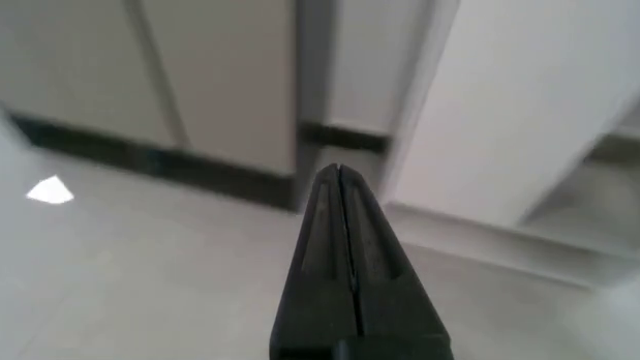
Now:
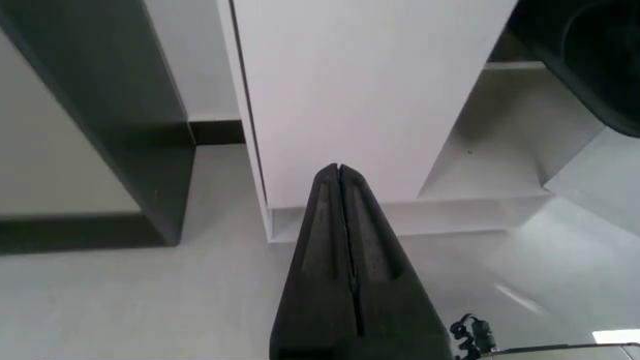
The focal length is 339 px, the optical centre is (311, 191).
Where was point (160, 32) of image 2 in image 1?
[332, 51]
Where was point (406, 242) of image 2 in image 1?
[488, 269]
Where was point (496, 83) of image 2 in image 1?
[611, 150]
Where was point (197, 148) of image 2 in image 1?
[326, 146]
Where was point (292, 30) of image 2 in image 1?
[466, 74]
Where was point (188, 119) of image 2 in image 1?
[324, 121]
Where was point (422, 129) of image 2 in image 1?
[538, 170]
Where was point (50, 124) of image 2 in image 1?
[268, 102]
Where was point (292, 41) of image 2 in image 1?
[462, 82]
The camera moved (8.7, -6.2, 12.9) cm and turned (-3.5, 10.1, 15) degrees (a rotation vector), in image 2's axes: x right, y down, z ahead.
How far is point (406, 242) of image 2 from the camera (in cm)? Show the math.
Match in image 1: (488, 269)
Lens distortion: small
Without the rotation = (488, 269) rotated by (3.5, -10.1, -15) degrees = (427, 206)
Shift in y = 206 - 242 = -36 px
Pixels from centre = 206 - 191 = 15 px
Depth = (focal length * move down - pixels from centre * move ahead) / shift = (339 * (-6.2) - 15 * 12.9) / (-36) = (-2101.8 - 193.5) / (-36) = -2295.3 / (-36) = 63.8 cm
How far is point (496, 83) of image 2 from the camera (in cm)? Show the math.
Match in image 1: (611, 150)
Lens distortion: small
Without the rotation = (611, 150) rotated by (3.5, -10.1, -15) degrees = (502, 74)
Shift in y = 74 - 83 = -9 px, too small to triangulate
Estimated depth: about 64.1 cm
